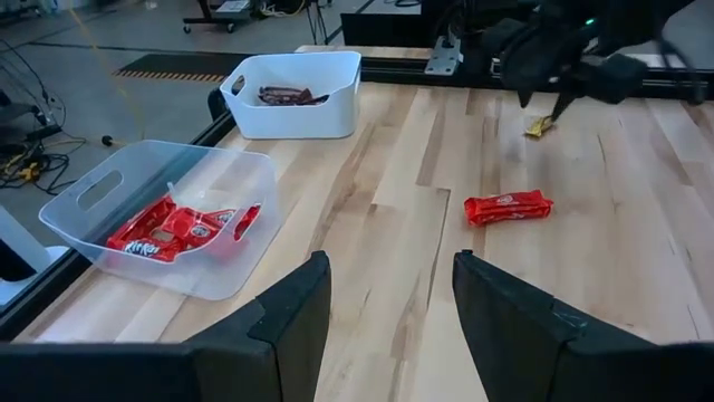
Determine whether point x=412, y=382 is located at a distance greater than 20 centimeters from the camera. yep
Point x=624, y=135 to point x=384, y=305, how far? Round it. 42 centimeters
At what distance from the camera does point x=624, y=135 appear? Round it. 49 centimeters
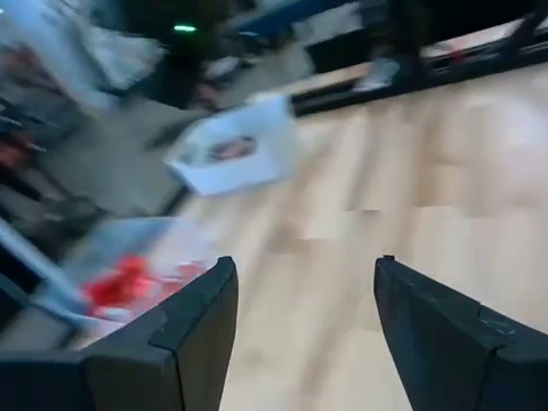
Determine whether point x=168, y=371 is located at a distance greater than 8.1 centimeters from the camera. nope
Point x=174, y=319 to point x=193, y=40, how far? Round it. 40 centimeters
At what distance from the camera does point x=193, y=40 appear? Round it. 41 centimeters
